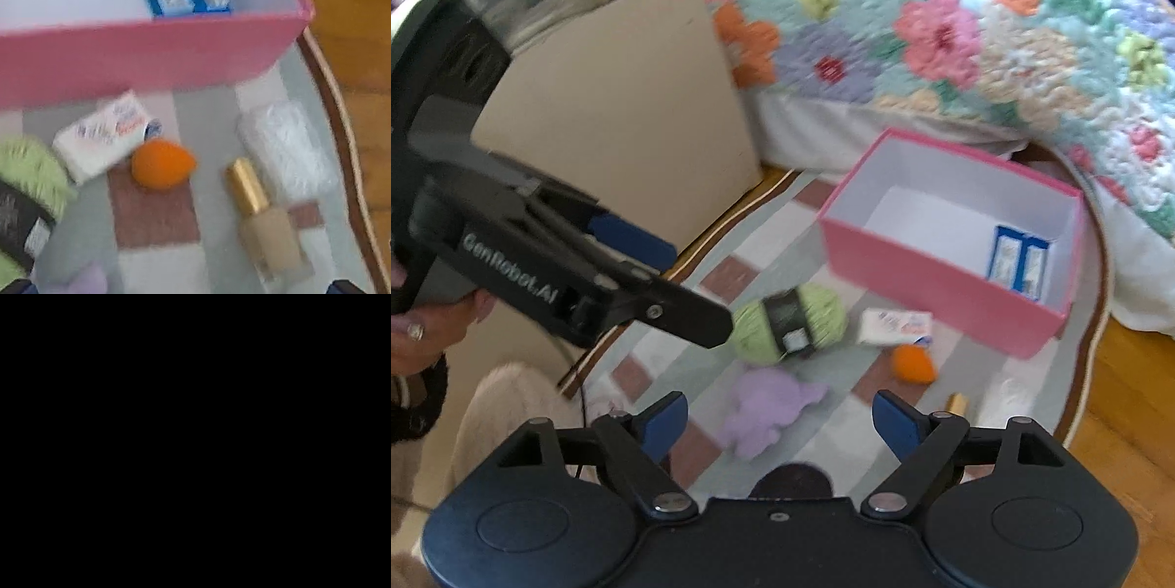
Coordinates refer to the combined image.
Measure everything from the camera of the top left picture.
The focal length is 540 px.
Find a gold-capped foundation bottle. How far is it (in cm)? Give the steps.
Position in the image: (268, 232)
Edge pixels: (234, 161), (290, 281)
Size in the image = √((290 - 234)² + (281 - 161)²) = 132 px
Physical size ≈ 10.5 cm
Depth = focal length × physical size / size in the image = 540 × 10.5 / 132 = 43.0 cm
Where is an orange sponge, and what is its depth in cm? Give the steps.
Position in the image: (161, 165)
Edge pixels: (136, 149), (185, 182)
Size in the image = √((185 - 136)² + (182 - 149)²) = 59 px
Physical size ≈ 4.6 cm
Depth = focal length × physical size / size in the image = 540 × 4.6 / 59 = 42.1 cm
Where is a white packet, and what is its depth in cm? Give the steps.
Position in the image: (107, 136)
Edge pixels: (92, 113), (122, 161)
Size in the image = √((122 - 92)² + (161 - 113)²) = 57 px
Physical size ≈ 4.5 cm
Depth = focal length × physical size / size in the image = 540 × 4.5 / 57 = 42.6 cm
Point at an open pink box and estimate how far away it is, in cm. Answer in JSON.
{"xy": [121, 64], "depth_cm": 39.6}
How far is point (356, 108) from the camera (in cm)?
54.0
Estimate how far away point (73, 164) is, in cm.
39.2
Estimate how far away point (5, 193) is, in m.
0.311
